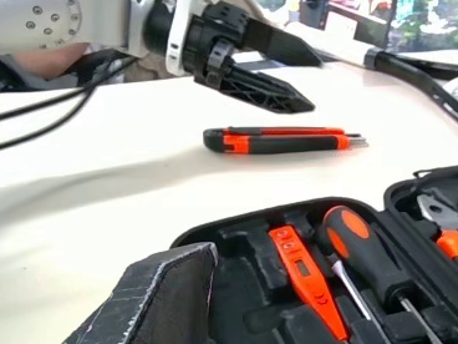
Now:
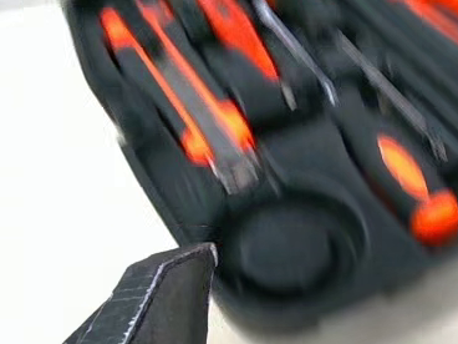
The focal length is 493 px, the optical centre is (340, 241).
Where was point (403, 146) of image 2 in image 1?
out of view
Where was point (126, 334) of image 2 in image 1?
on the gripper
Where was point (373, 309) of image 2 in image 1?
out of view
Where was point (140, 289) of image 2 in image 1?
on the gripper
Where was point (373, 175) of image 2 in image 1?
out of view
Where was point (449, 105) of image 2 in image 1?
out of view
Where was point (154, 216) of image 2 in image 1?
out of view
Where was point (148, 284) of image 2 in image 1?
on the gripper
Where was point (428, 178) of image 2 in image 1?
out of view
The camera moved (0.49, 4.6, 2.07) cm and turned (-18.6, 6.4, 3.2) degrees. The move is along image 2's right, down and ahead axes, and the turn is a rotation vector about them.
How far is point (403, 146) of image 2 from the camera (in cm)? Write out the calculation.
Match in image 1: out of view, so can't triangulate
Depth ≈ 20.5 cm
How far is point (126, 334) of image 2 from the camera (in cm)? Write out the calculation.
Match in image 1: it moves with the camera, so can't triangulate
Depth ≈ 6.1 cm
